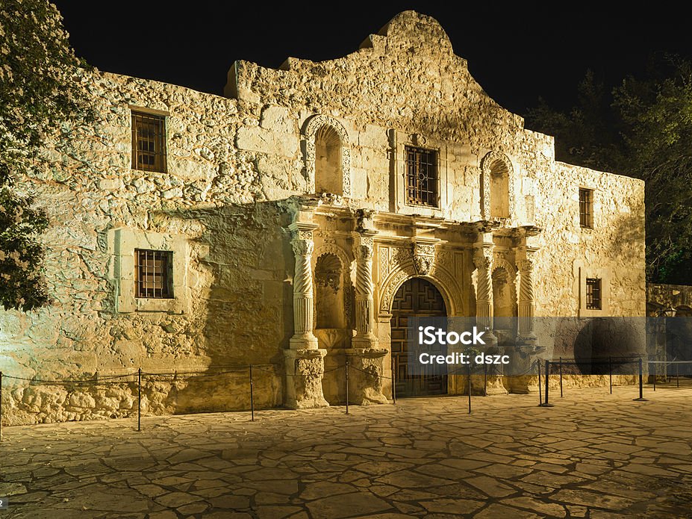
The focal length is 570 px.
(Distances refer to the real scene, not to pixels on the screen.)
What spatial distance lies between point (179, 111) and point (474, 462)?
8074 mm

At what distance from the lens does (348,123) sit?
12692 mm

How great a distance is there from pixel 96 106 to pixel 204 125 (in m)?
1.95

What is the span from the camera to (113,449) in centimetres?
736

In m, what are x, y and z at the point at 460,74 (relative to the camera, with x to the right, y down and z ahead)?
(2.87, -4.63, 14.44)

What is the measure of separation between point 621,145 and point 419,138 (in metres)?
15.2

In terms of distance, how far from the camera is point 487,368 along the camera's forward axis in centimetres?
1363

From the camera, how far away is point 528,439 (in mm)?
8045

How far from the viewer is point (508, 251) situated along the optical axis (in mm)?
14645

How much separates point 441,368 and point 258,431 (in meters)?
6.16

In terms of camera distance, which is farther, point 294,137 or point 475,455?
point 294,137

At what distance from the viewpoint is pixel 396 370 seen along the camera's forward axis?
13.0 m

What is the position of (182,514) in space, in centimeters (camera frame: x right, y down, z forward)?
(-139, 217, 485)

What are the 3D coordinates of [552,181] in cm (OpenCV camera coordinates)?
(560, -213, 1576)

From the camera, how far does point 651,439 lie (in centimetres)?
804

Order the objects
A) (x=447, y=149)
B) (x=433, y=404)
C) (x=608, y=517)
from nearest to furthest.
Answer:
(x=608, y=517), (x=433, y=404), (x=447, y=149)

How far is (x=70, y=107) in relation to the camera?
7.32 m

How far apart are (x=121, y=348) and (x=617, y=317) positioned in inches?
535

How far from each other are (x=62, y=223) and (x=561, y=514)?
8.52m

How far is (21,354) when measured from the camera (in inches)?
358

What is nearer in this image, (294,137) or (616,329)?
(294,137)

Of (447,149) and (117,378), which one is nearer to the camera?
(117,378)

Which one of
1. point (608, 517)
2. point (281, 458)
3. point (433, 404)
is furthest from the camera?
point (433, 404)
